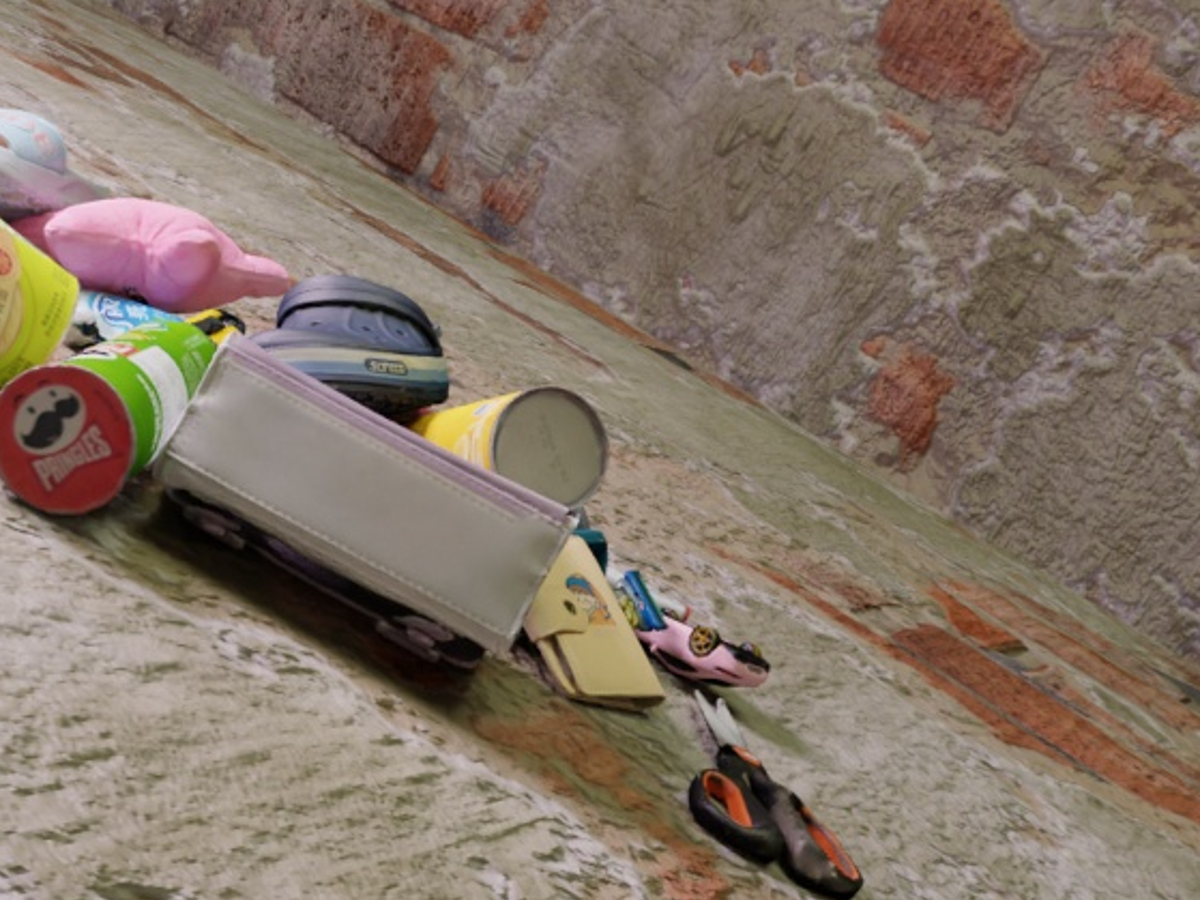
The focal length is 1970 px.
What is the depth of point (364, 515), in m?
0.964
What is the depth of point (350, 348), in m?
1.154
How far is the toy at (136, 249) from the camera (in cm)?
134.3
